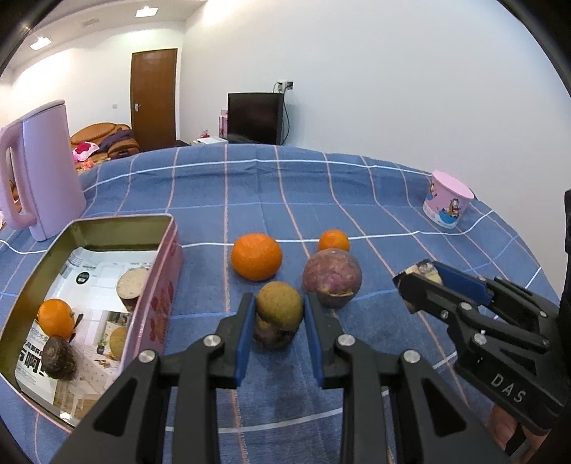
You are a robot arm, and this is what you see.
Query: Find the distance between pixel <201, 139> and the camera.
1. 159.6 inches
2. 37.8 inches
3. 77.7 inches
4. 18.4 inches
Result: 3
Query: Find the distance between pixel <335, 120> and the camera.
1. 32.2 inches
2. 46.7 inches
Result: 2
Query: Find the distance between pixel <165, 287> and the camera.
1. 28.1 inches
2. 6.0 inches
3. 13.0 inches
4. 61.0 inches
Result: 2
